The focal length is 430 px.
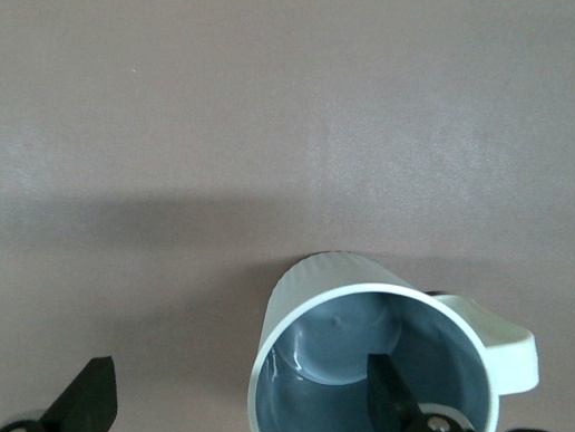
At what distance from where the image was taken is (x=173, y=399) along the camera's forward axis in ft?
0.785

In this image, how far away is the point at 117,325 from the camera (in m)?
0.237

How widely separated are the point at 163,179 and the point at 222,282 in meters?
0.065

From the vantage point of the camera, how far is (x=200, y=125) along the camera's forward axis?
0.753 feet

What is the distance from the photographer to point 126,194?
23.2cm

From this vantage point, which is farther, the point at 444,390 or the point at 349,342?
the point at 349,342

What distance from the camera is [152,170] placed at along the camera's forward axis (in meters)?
0.231

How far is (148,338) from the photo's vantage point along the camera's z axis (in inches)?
9.33

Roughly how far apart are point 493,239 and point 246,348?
145 mm

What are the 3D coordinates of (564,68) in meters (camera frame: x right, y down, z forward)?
(0.144, -0.077, 0.227)

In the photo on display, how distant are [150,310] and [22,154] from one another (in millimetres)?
112

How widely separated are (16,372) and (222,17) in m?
0.229

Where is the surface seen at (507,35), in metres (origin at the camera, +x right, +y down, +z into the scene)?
(0.115, -0.094, 0.226)

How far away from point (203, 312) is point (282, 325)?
0.107 meters

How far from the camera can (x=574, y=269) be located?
0.234 meters

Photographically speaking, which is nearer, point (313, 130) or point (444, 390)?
point (444, 390)

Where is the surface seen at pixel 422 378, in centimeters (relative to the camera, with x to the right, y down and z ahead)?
(5.8, 7.0, 18.9)

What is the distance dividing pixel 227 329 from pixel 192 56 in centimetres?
14.9

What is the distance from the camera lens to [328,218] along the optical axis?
23.2cm

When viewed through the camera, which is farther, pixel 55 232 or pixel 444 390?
pixel 55 232

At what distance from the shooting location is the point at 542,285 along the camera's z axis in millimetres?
234
